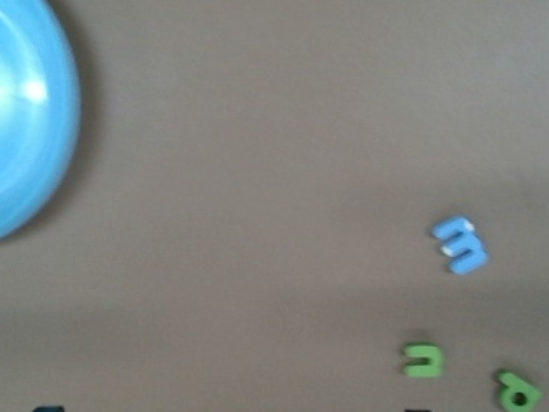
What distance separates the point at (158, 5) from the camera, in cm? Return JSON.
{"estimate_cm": 37.5}
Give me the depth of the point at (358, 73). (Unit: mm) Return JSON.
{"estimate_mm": 382}
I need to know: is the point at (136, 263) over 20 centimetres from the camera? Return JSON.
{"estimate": true}
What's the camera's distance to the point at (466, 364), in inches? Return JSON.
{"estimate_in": 16.0}
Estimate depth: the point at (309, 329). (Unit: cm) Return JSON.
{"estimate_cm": 40.2}
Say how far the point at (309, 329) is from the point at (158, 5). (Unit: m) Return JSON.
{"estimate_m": 0.238}
